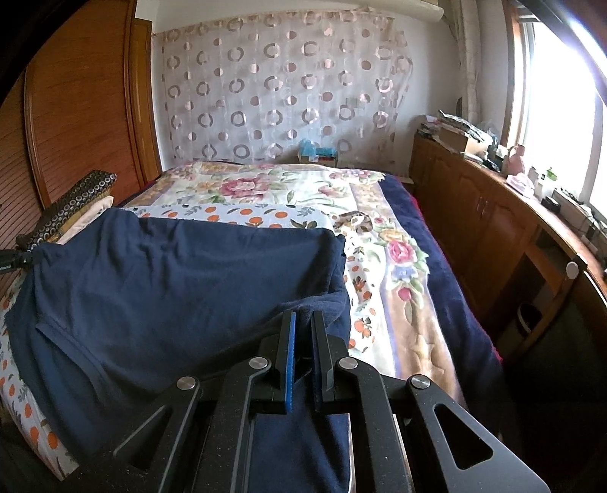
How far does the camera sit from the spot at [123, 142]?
35.9 in.
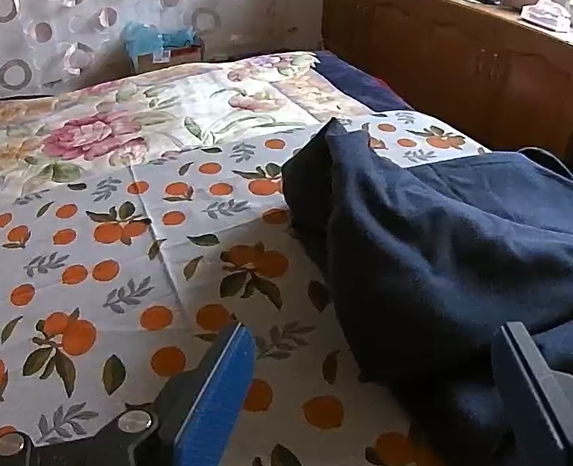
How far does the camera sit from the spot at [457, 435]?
7.8 in.
